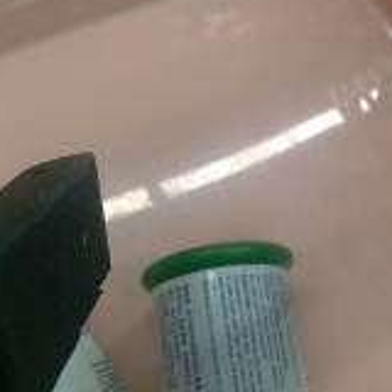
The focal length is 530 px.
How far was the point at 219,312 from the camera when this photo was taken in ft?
0.377

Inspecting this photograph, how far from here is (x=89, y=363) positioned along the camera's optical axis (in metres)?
0.125

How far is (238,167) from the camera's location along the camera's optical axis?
16.9 cm

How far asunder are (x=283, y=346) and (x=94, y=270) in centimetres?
4.5

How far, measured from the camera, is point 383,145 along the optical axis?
17.2 centimetres

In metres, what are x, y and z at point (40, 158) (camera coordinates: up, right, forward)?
(0.011, -0.046, 0.169)

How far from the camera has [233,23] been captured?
18.8 cm

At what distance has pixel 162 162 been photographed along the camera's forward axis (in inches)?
6.67

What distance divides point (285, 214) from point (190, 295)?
0.184ft

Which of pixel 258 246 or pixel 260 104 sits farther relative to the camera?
pixel 260 104

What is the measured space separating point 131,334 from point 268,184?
0.200ft

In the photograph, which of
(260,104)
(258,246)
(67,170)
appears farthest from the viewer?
(260,104)

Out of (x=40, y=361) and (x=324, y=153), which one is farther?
(x=324, y=153)

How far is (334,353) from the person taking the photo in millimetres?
148

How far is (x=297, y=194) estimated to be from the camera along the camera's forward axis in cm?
16.6

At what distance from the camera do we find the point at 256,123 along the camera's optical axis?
0.573 feet

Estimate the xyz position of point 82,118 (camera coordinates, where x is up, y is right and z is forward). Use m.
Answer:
(0.024, -0.035, 0.174)

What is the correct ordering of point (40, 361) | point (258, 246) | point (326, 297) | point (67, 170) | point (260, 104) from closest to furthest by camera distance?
point (40, 361)
point (67, 170)
point (258, 246)
point (326, 297)
point (260, 104)

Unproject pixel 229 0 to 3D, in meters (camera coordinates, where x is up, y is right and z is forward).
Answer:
(0.069, 0.013, 0.192)

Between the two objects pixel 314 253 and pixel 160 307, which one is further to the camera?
pixel 314 253

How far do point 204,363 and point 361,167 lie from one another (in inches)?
3.52

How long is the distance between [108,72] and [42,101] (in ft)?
0.074

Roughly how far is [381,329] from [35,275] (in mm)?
108
